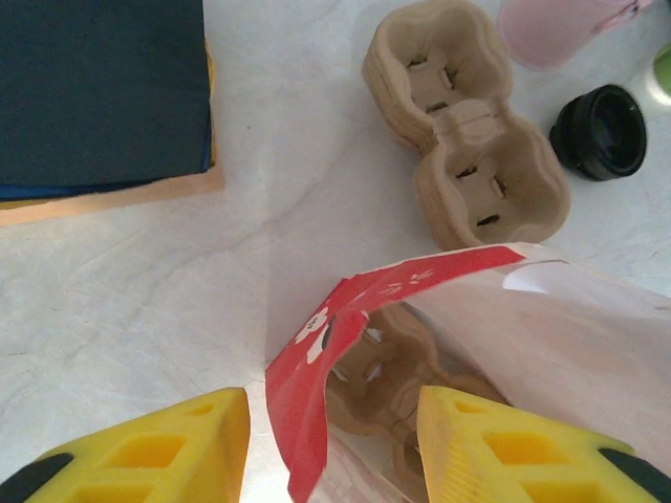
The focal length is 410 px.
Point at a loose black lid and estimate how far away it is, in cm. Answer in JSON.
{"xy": [603, 132], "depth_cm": 41.2}
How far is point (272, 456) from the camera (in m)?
0.349
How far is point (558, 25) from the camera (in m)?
0.380
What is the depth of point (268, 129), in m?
0.385
